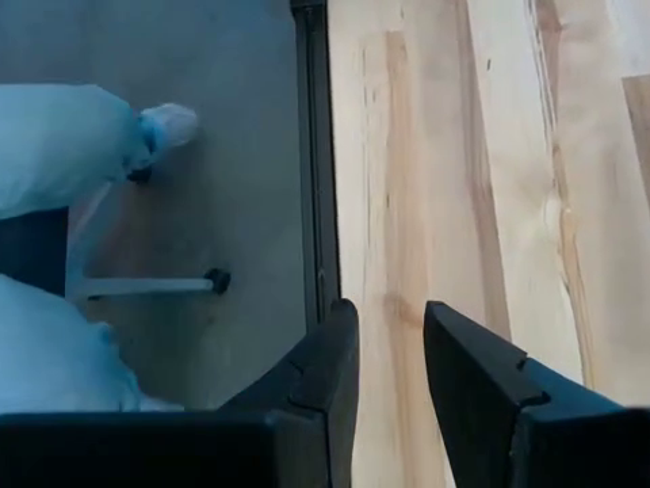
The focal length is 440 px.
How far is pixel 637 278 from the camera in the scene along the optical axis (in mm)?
236

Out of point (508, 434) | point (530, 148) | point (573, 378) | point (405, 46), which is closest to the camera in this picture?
point (508, 434)

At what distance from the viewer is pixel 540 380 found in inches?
2.53

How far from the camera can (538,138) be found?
0.859 ft

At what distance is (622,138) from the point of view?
253 millimetres

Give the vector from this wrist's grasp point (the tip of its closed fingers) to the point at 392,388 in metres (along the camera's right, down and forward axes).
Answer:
(0.020, 0.063, 0.138)

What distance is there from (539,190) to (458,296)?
0.265 ft

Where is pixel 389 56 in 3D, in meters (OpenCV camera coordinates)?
(0.043, -0.125, 0.290)

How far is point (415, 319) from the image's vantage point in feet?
0.827

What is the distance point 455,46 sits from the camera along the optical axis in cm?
28.3

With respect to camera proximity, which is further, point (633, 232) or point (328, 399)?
point (633, 232)

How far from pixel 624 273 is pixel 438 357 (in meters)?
0.209

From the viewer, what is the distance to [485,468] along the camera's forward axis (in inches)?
2.66

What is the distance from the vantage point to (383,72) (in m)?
0.288

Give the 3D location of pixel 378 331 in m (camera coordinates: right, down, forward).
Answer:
(0.032, 0.051, 0.254)

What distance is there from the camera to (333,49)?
297mm

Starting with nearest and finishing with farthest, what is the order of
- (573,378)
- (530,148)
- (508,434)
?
(508,434)
(573,378)
(530,148)

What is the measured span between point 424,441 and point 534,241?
12.9 cm

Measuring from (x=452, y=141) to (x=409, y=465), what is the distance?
0.626 feet

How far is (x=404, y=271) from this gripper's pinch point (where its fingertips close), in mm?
153

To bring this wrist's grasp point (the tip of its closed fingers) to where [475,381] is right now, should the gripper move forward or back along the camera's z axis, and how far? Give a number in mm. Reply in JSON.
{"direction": "back", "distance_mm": 38}

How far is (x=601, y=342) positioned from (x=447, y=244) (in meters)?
0.100

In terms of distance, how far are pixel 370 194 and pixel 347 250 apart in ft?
0.123

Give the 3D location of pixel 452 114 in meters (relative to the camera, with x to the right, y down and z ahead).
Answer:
(0.082, -0.082, 0.274)

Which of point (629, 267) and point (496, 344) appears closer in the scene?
point (496, 344)

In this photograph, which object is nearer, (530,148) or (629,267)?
(629,267)

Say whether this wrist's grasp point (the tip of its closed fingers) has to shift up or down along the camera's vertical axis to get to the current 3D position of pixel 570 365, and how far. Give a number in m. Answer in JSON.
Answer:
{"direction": "down", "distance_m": 0.048}
